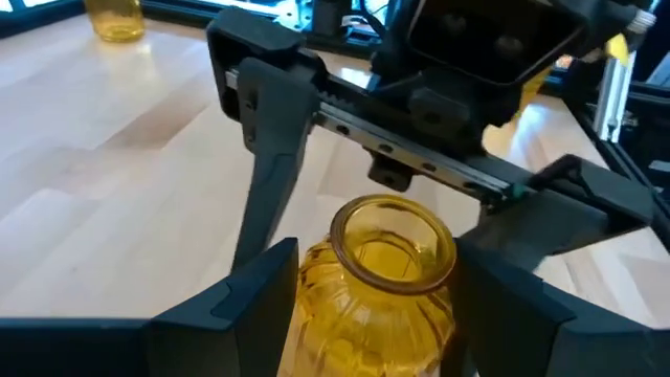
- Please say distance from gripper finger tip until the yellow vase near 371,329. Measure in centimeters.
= 2.4
